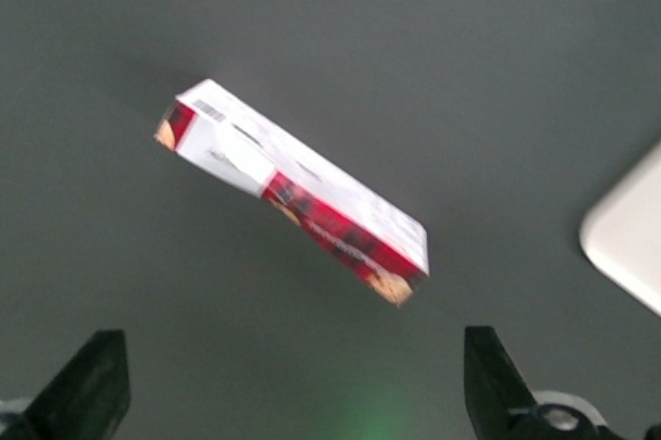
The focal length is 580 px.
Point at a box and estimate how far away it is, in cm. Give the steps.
Position in the image: (296, 190)
Opposite edges: (173, 102), (425, 277)
Apparent span = √((425 − 173)² + (277 − 102)²) = 307 px
True span ≈ 24.2 cm
Depth = focal length × true span ÷ apparent span = 580 × 24.2 ÷ 307 = 45.7 cm
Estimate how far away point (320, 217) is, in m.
0.454
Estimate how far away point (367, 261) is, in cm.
46.4
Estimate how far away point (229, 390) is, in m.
0.624
